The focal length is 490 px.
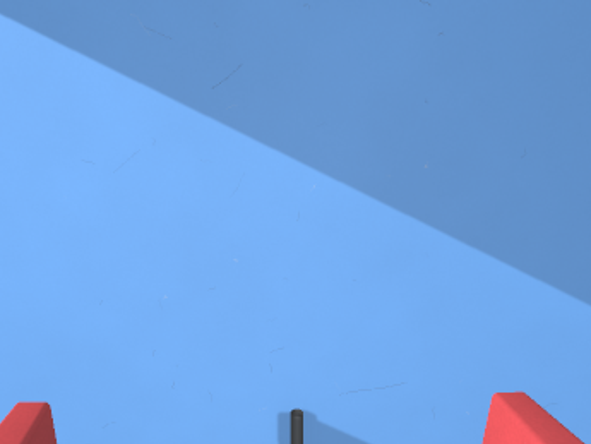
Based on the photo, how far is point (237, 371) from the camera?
6.22 inches

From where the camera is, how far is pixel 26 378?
5.96 inches

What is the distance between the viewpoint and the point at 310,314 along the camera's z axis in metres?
0.155

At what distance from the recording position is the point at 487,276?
157mm

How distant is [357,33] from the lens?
0.444ft

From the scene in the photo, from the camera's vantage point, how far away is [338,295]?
0.505 ft

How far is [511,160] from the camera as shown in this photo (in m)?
0.148

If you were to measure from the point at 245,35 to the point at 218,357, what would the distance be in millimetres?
96

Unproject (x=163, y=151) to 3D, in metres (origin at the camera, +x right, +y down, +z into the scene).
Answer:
(-0.037, -0.019, 0.137)

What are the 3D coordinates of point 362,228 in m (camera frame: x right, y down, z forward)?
(0.019, 0.003, 0.149)

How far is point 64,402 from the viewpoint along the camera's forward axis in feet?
0.509

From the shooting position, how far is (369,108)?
14.0 cm

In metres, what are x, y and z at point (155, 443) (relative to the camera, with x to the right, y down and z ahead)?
(-0.050, 0.080, 0.163)
